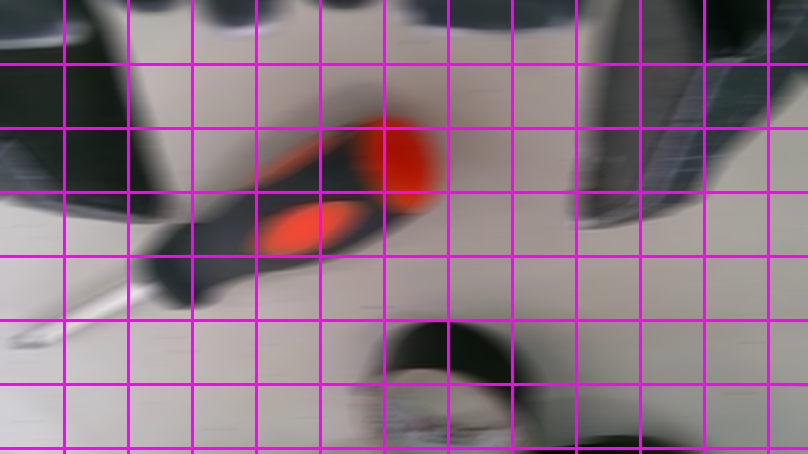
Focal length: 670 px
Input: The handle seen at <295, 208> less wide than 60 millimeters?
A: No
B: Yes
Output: B
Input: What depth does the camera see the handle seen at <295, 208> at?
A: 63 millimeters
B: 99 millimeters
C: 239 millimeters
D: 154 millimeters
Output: D
